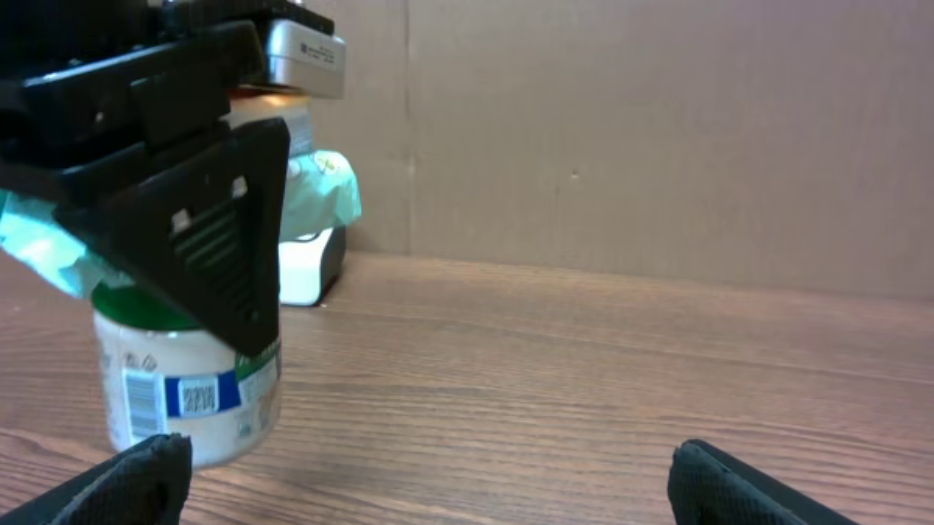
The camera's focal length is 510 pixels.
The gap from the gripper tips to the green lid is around twelve centimetres.
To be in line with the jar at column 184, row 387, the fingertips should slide eight centimetres to the left.
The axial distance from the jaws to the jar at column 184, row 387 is six centimetres.
